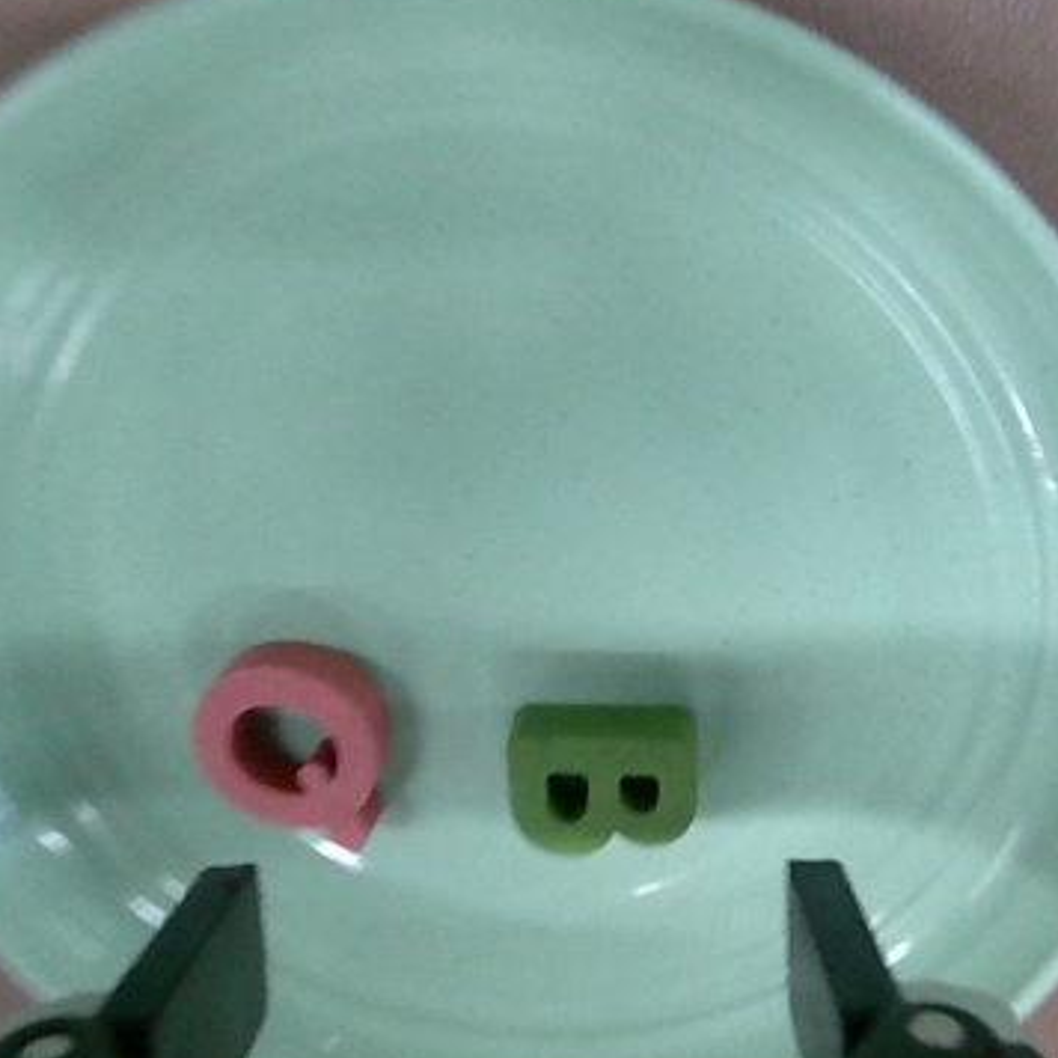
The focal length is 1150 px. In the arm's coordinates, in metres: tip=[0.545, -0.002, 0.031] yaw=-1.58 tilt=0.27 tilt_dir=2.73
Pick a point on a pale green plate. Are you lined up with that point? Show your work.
Pale green plate: at (509, 322)
Where the gripper would land: (547, 793)
Offset right in the image ≈ -0.005 m
Offset up in the image ≈ 0.076 m
Image right, in the arm's axes = (cos(yaw), sin(yaw)) = (cos(-1.58), sin(-1.58)) = (-0.009, -1.000)
Image up, in the arm's axes = (-sin(yaw), cos(yaw)) = (1.000, -0.009)
Move = offset right × image right + offset up × image up = -0.005 × (-0.009, -1.000) + 0.076 × (1.000, -0.009) = (0.076, 0.004) m
Goal = tip + move = (0.545, -0.002) + (0.076, 0.004) = (0.621, 0.002) m
Length of the move = √(0.076² + 0.004²) = 0.076 m
Lined up (within 0.02 m)? 0.076 ≥ 0.02, so no
